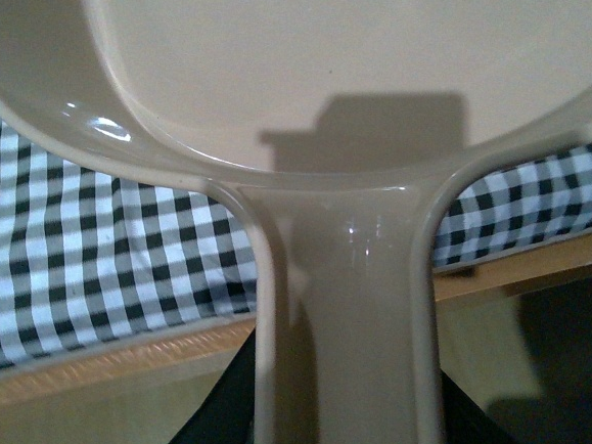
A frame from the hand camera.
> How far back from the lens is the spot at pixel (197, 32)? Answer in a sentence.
I'd estimate 15.9 cm.
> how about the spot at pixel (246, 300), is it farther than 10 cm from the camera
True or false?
true
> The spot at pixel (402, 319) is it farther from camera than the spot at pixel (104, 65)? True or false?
false
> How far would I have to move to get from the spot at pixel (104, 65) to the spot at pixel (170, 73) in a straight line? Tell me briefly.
Just about 2.8 cm.
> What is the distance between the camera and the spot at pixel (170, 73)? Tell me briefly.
About 16.0 cm from the camera.
